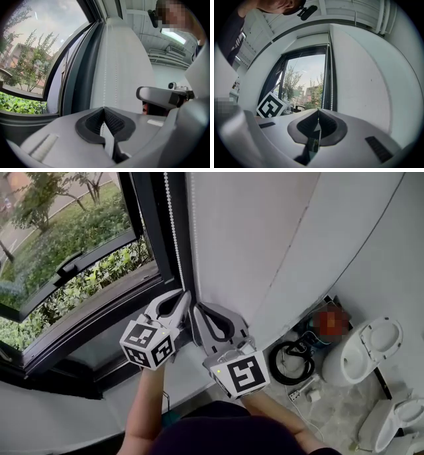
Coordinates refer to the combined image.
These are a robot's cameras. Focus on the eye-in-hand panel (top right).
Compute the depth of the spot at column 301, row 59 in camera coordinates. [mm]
Close to 660 millimeters.
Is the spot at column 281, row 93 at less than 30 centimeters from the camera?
No.
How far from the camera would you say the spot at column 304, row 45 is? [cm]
It's about 57.3 centimeters away.
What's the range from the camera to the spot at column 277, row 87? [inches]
I'd estimate 23.1 inches.
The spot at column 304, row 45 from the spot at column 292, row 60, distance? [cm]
Roughly 30.2 centimeters in a straight line.
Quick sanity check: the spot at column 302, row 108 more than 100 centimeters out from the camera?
No.
